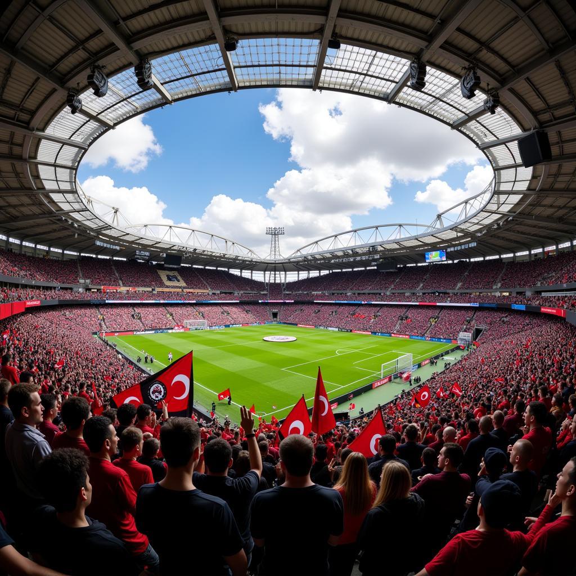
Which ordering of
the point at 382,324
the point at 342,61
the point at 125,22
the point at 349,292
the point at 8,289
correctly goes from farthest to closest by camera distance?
the point at 349,292 → the point at 382,324 → the point at 8,289 → the point at 342,61 → the point at 125,22

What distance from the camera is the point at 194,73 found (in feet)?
44.5

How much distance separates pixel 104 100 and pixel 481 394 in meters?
24.2

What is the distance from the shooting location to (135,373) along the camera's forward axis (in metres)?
25.7

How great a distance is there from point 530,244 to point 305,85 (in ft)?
151

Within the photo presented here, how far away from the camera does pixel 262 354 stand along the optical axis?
132 feet

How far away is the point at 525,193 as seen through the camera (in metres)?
23.7

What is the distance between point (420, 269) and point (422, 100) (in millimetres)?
55267

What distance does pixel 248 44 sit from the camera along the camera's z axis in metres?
12.1

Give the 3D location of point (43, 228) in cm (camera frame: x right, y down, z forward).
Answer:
(-3143, -763, 3953)

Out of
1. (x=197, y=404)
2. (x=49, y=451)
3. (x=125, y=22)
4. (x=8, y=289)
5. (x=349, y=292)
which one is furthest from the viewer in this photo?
(x=349, y=292)

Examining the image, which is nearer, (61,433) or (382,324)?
(61,433)

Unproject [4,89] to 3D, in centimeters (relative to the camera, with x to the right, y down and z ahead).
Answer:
(-1245, -872, 1348)

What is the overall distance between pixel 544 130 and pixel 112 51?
1986 centimetres

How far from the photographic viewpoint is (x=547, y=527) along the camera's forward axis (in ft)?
8.75

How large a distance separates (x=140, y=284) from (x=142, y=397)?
204 feet

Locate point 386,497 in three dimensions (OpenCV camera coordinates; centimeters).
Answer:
(94, 199, 293)

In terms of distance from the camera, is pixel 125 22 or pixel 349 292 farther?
pixel 349 292

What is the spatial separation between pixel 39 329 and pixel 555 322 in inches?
2068

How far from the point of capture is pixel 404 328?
56125 millimetres

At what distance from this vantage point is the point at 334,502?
2.59 meters

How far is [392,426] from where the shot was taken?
44.8ft

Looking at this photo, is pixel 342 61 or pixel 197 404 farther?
pixel 197 404
